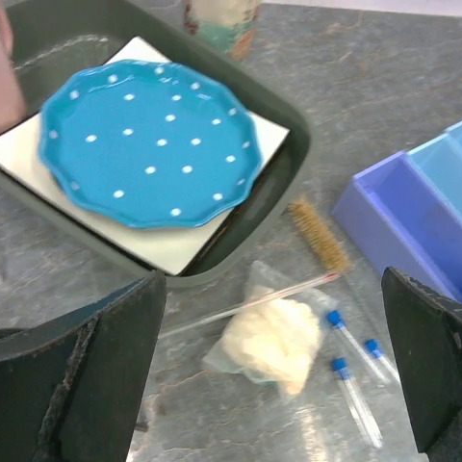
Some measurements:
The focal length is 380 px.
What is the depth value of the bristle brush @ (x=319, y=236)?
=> 39.8 centimetres
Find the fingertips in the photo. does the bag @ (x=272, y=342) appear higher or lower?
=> Lower
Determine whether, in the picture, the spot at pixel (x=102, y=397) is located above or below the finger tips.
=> Below
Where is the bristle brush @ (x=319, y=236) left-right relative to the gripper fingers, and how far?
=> Right 4.6 centimetres
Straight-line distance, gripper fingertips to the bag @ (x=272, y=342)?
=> 19.1 centimetres
